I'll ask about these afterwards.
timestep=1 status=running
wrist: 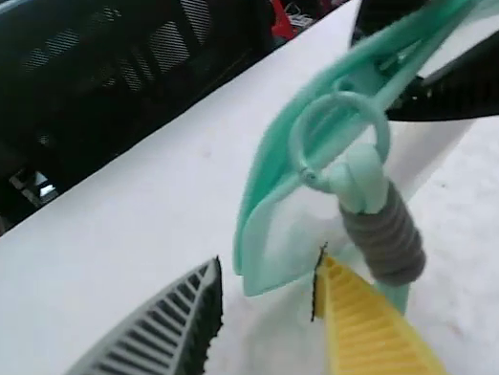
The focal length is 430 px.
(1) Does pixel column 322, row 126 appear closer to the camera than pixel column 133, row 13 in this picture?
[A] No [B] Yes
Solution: [B] Yes
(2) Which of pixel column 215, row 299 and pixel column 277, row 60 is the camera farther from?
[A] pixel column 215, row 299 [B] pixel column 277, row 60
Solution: [B] pixel column 277, row 60
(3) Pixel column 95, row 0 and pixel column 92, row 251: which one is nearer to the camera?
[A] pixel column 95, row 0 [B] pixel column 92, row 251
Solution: [B] pixel column 92, row 251
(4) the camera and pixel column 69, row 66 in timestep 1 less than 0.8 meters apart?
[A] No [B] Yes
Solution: [B] Yes
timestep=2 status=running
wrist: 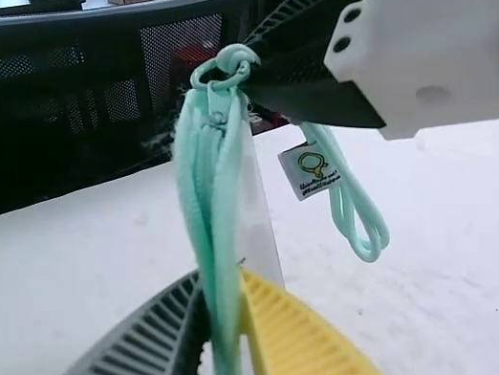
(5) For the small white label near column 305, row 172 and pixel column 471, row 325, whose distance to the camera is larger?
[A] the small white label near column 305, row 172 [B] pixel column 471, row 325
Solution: [B] pixel column 471, row 325
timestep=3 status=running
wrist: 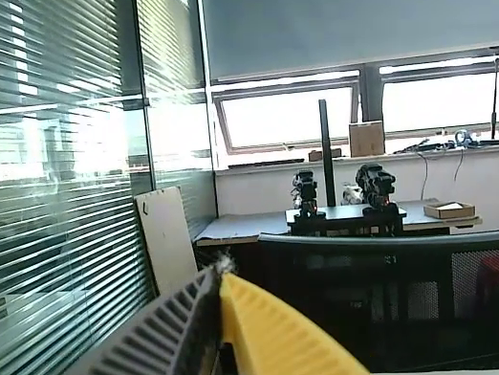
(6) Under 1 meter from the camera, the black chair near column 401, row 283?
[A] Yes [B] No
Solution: [A] Yes
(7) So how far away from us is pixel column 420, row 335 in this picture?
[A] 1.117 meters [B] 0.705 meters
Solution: [B] 0.705 meters
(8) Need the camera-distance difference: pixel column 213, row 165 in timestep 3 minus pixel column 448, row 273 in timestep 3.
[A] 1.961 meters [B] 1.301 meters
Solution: [B] 1.301 meters
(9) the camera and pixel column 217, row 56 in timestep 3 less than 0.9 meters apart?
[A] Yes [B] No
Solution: [B] No
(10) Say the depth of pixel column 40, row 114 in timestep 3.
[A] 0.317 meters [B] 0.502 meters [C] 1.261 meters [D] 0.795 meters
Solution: [D] 0.795 meters
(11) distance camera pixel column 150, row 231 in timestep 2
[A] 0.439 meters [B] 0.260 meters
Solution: [A] 0.439 meters
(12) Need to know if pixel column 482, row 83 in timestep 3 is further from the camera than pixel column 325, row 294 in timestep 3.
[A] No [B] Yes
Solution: [B] Yes
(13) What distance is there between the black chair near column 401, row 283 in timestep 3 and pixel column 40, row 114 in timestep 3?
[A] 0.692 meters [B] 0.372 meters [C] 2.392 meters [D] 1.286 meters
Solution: [A] 0.692 meters
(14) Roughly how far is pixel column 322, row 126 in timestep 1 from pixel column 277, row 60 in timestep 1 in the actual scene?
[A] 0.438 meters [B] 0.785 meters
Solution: [A] 0.438 meters
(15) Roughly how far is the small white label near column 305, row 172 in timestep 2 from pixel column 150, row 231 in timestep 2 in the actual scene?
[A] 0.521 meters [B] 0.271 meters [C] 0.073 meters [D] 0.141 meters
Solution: [B] 0.271 meters
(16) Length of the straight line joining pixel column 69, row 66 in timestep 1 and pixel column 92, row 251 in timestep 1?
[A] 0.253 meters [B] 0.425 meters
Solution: [A] 0.253 meters
